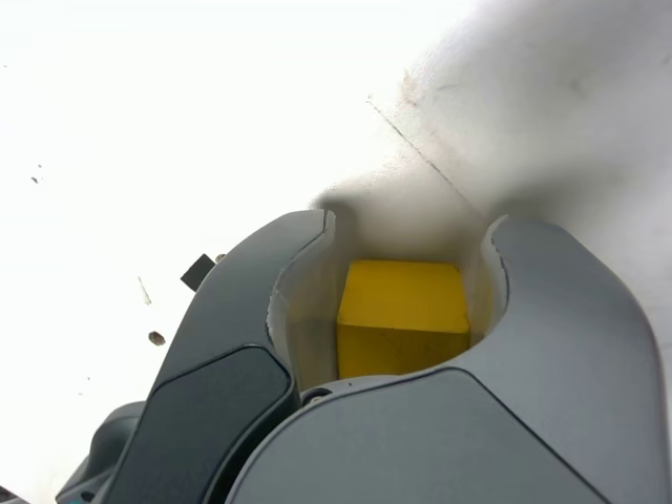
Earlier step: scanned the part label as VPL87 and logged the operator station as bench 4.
Q: Looking at this photo, what's the depth of the surface at x=48, y=124, in inches? Leave out the unit.
A: 6.1
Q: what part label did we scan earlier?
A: VPL87
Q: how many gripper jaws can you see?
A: Two gripper jaws are visible.
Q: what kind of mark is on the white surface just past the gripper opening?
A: There's a thin dark line running diagonally across it.
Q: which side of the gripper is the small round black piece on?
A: Left side, but it's square, not round.
Q: Along the viewing direction, how far away is the surface at x=478, y=190, in inches? Leave out the unit.
A: 5.5
Q: Please tell me whether the surface at x=21, y=387 or the surface at x=401, y=46 is farther from the camera.
A: surface at x=21, y=387
Q: Let me know whether the yellow cube seen at x=404, y=318 is farther from the camera than 7 in. Write 1 for yes and 0 for no.
A: 0
